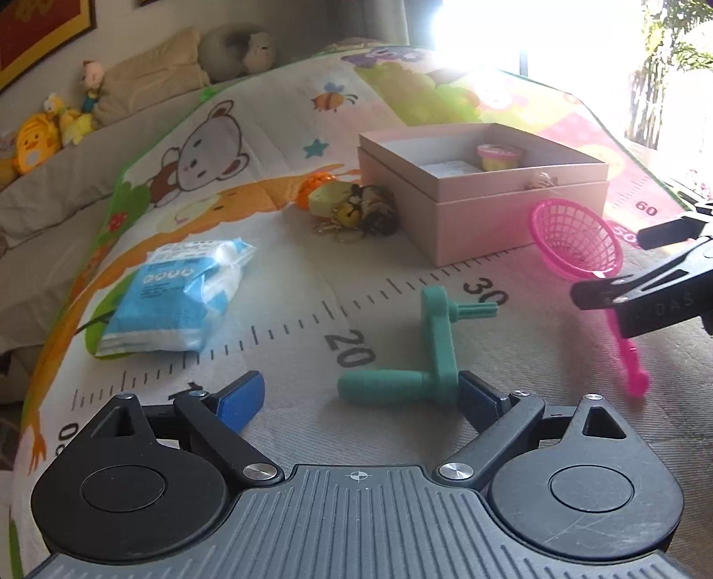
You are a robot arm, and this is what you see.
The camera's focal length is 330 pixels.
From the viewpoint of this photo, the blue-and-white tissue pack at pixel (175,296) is 181mm away.
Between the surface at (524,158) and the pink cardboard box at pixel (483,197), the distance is 203mm.
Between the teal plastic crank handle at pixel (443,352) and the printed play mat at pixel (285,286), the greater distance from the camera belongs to the printed play mat.
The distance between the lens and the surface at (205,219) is 376mm.
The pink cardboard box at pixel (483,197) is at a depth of 219mm.
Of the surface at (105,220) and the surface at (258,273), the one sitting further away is the surface at (105,220).
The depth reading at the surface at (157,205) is 586mm.
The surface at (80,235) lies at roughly 678mm from the camera.
